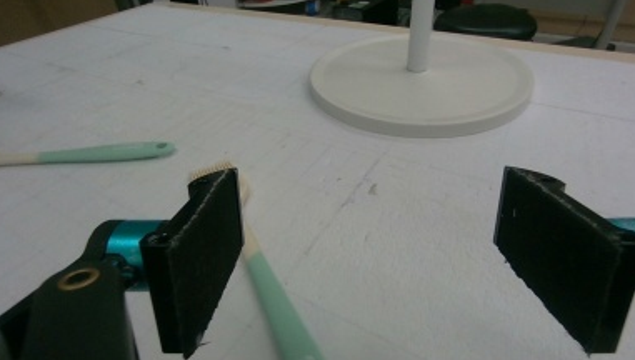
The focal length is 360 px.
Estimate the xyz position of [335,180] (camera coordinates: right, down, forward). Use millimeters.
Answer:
(13, 0, 244)

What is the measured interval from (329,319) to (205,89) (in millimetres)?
285

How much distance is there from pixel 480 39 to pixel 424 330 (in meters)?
0.425

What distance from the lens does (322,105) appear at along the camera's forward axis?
1.041 ft

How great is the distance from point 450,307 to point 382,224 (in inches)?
2.37

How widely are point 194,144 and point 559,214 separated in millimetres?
266

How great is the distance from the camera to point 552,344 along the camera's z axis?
14.9 centimetres

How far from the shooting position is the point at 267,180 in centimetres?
25.0

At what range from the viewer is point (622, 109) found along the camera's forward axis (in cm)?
28.6

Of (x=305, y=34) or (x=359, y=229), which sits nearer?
(x=359, y=229)

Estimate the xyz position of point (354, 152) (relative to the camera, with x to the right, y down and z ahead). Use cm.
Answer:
(2.7, -2.0, 26.7)

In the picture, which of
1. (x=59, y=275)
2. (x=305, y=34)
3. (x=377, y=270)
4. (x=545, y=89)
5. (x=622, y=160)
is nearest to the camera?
(x=59, y=275)

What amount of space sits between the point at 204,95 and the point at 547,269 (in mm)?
342

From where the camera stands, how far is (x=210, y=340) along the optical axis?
6.46 inches

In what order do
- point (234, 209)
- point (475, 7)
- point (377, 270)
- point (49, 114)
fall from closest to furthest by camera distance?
1. point (234, 209)
2. point (377, 270)
3. point (49, 114)
4. point (475, 7)

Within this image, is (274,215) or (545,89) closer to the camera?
(274,215)

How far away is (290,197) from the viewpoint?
23.4 cm

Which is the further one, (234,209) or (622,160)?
(622,160)

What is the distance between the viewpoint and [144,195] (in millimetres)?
248

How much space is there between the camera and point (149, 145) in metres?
0.282

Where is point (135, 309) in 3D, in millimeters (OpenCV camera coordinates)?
(-88, 63, 180)

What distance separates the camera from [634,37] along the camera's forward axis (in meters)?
1.907

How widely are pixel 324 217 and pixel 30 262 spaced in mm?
167
